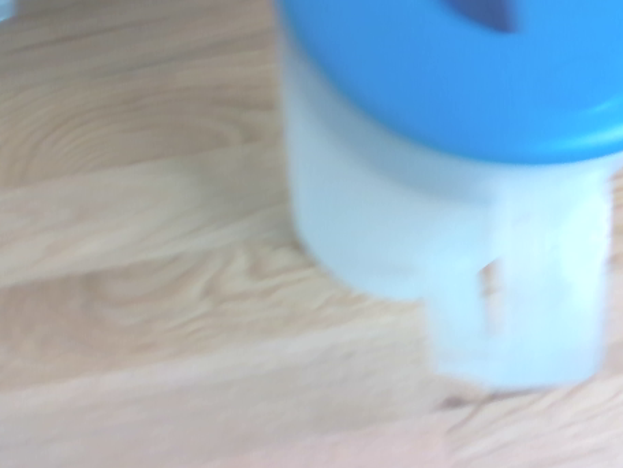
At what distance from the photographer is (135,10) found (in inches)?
17.61

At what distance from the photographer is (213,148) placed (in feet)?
1.421

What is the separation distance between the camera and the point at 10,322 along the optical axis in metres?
0.411

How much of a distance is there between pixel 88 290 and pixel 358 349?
139 millimetres

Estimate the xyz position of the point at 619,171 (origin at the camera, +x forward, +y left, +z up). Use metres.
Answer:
(0.438, -0.162, 0.033)

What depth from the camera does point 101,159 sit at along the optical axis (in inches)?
16.94

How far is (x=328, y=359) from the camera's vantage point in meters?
0.413

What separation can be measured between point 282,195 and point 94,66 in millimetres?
121

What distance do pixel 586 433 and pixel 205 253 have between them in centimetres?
20.9

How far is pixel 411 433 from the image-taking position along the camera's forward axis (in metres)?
0.407

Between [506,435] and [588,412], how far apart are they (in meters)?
0.042

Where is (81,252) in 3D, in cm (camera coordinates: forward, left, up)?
(42.0, 11.6, -0.9)

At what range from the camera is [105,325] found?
41.3 centimetres

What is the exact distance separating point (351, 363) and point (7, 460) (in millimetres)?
172

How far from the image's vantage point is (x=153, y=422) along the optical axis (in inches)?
15.91

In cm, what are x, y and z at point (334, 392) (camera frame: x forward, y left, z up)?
(41.0, -1.1, -7.8)

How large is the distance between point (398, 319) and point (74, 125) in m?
0.196

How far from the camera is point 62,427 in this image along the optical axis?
15.83 inches
